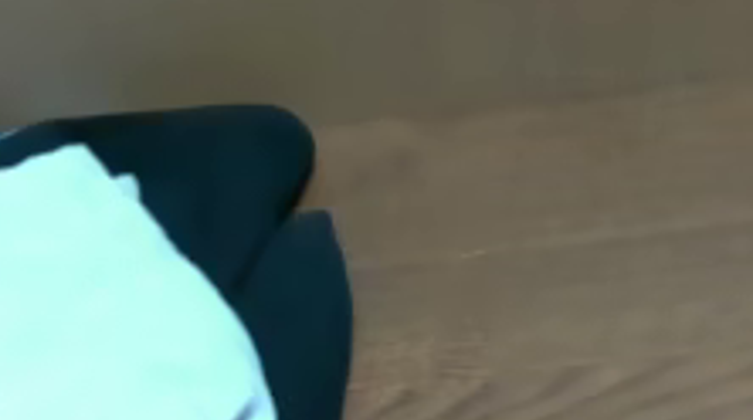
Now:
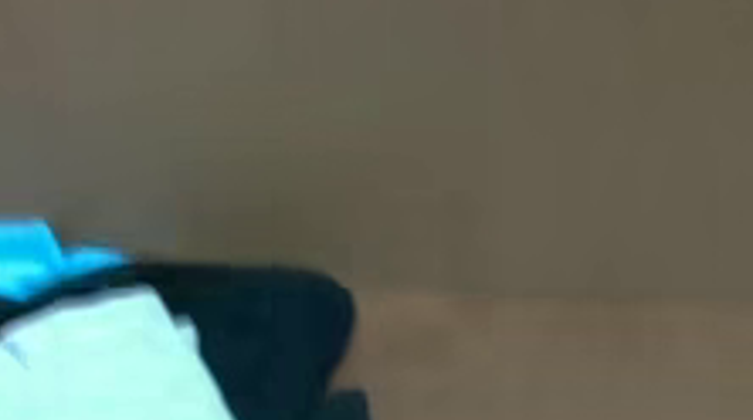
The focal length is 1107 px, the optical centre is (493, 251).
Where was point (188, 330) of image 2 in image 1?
[126, 179]
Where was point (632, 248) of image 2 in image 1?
[604, 34]
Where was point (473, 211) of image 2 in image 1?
[424, 18]
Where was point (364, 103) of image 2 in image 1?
out of view
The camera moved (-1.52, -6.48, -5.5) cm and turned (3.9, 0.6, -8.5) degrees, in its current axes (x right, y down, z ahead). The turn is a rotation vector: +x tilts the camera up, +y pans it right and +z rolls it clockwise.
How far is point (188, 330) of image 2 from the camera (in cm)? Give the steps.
Same point in image 1: (126, 179)
Lens distortion: small
With the camera's turn undone = (126, 179) rotated by (-3.9, -0.6, 8.5) degrees = (124, 200)
Disparity in y = 200 - 330 = -130 px
Pixels from centre = 200 - 251 = -51 px
Depth = (focal length * move down - pixels from centre * move ahead) / disparity = (1107 * (-6.48) - (-51) * (-5.5)) / (-130) = (-7173.36 - 280.5) / (-130) = -7453.86 / (-130) = 57.3 cm
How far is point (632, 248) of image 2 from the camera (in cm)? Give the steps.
Same point in image 1: (604, 34)
Lens distortion: small
With the camera's turn undone = (604, 34) rotated by (-3.9, -0.6, 8.5) degrees = (616, 129)
Disparity in y = 129 - 248 = -119 px
Pixels from centre = 129 - 251 = -122 px
Depth = (focal length * move down - pixels from centre * move ahead) / disparity = (1107 * (-6.48) - (-122) * (-5.5)) / (-119) = (-7173.36 - 671) / (-119) = -7844.36 / (-119) = 65.9 cm
